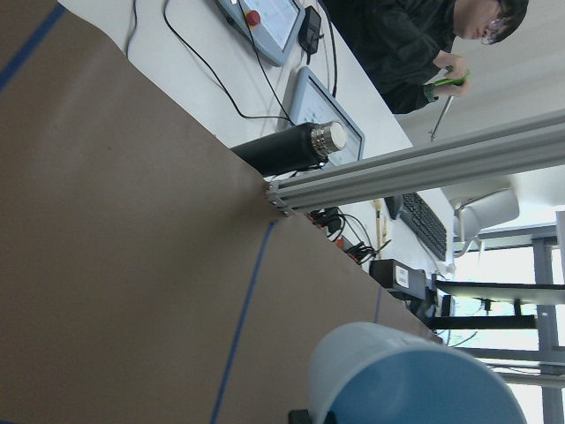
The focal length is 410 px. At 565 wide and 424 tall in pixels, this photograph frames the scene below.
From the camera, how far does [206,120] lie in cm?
73.2

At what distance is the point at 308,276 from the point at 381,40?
1.00 metres

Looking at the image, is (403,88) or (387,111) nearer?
(387,111)

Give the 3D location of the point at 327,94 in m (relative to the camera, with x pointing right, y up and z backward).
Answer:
(0.113, 0.301, -1.034)

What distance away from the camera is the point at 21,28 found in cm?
40.6

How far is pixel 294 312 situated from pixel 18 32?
0.53 m

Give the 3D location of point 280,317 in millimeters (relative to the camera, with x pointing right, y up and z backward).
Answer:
(-4, -167, -664)

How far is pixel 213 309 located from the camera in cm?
55.4

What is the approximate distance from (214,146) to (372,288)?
1.750 feet

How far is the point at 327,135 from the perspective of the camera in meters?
0.63

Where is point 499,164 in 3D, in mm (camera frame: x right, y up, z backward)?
(254, 58, -481)

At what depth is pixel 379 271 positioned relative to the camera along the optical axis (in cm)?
110.7

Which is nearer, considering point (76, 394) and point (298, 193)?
point (76, 394)

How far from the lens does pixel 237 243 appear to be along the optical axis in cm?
60.7

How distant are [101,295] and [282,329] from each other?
1.033 feet

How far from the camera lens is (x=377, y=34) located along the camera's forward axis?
1.37 meters

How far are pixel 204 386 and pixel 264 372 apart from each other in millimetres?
118

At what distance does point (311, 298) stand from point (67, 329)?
42.8 cm

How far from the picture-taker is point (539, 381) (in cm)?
130.2

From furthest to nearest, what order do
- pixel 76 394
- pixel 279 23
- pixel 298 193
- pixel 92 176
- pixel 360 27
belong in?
pixel 360 27 > pixel 279 23 > pixel 298 193 > pixel 92 176 > pixel 76 394

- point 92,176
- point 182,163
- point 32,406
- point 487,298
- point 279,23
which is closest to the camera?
point 32,406

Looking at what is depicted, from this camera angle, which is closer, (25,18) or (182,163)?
(25,18)

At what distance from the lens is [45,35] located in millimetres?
423
